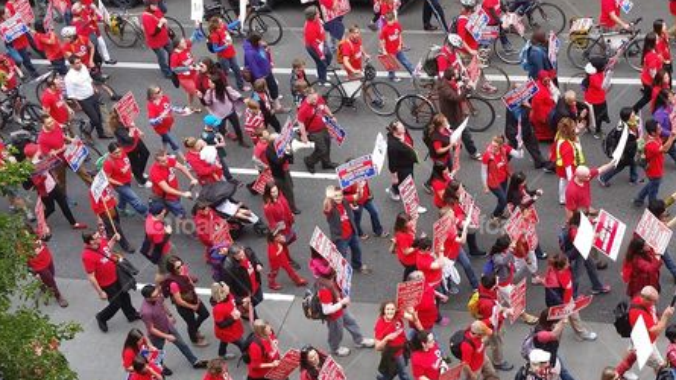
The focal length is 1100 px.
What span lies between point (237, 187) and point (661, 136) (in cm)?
601

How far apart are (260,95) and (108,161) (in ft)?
9.37

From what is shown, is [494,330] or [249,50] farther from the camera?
[249,50]

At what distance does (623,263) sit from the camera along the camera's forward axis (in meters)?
12.8

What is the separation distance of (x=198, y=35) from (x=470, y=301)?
8.62 meters

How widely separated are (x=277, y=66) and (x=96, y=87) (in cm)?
332

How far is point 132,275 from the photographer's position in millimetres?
14235

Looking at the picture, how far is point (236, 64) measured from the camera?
18.6 m

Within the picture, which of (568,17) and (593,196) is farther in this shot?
(568,17)

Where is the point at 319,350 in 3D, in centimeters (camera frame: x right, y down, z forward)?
(-21, 195, 1350)

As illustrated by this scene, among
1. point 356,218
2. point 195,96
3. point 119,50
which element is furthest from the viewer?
point 119,50

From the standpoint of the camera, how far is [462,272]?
1420 cm

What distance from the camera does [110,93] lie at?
17753 mm

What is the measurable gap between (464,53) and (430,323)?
571 cm

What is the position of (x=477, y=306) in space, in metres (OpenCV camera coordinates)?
(1.52, 1.27, 11.90)

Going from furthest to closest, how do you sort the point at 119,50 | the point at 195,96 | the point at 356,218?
the point at 119,50
the point at 195,96
the point at 356,218

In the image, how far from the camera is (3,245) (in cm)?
929

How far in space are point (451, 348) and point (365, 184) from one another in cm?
317

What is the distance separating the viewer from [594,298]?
13428 millimetres

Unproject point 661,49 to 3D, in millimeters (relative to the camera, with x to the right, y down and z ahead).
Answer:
(4413, -1923, 14638)

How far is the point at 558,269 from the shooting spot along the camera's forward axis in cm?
1208

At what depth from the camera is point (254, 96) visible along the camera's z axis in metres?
17.5

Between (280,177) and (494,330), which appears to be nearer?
(494,330)
